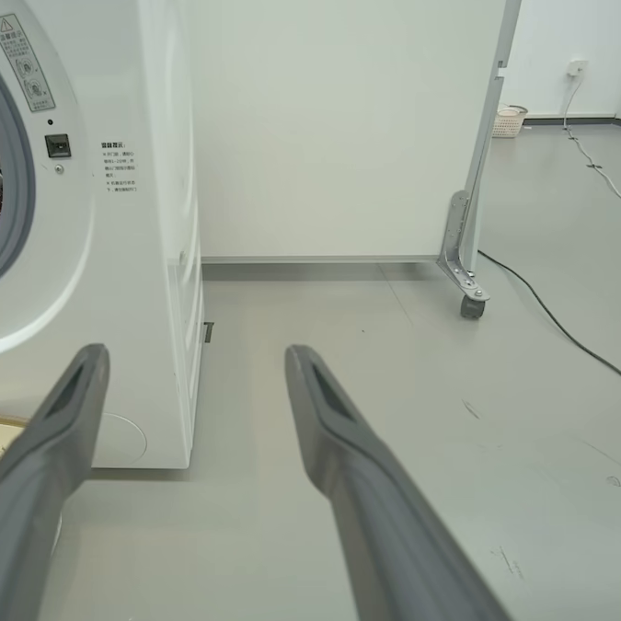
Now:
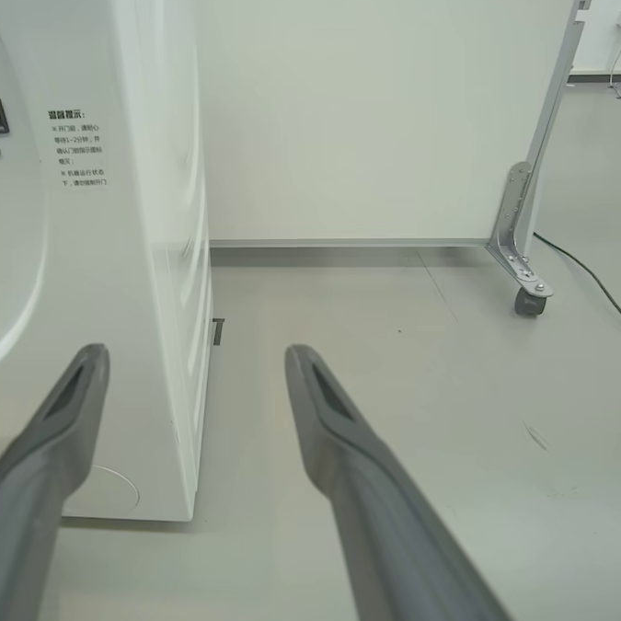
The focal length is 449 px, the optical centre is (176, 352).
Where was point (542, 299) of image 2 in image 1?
[481, 303]
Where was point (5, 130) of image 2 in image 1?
[68, 155]
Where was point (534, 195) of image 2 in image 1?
[475, 219]
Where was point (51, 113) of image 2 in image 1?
[103, 144]
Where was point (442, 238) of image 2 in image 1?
[400, 255]
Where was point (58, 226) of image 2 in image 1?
[100, 221]
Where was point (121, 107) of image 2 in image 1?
[148, 141]
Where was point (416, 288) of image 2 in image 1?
[379, 297]
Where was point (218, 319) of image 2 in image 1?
[208, 323]
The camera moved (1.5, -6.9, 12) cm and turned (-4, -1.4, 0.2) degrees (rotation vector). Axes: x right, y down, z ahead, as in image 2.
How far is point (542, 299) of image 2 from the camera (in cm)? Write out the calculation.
In image 1: (481, 303)
Lens distortion: too large to triangulate
Estimated depth ≈ 72.9 cm
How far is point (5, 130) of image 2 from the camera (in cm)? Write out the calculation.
In image 1: (68, 155)
Lens distortion: small
Corrected for the turn = (68, 155) rotated by (4, 1.4, -0.2) degrees = (75, 118)
Shift in x = 75 − 5 = 70 px
Pixels from centre = 75 − 176 = -101 px
Depth = (focal length × move right − pixels from centre × move ahead) / shift = (449 × 1.5 − (-101) × 12) / 70 = (673.5 − (-1212)) / 70 = 1885.5 / 70 = 26.9 cm
